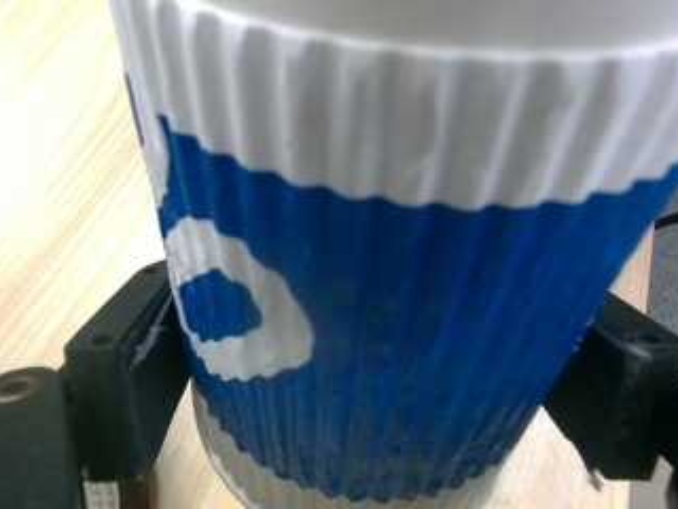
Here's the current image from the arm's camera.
Need to know how much deeper the spot at pixel (x=208, y=416) is than the spot at pixel (x=670, y=187). Measure in cm.
2.8 centimetres
the depth at the cup at (x=388, y=264)? Measure in cm.
4.6 centimetres
Can you tell how far the spot at pixel (x=94, y=172) is from the camera? Measure in cm.
25.6 centimetres
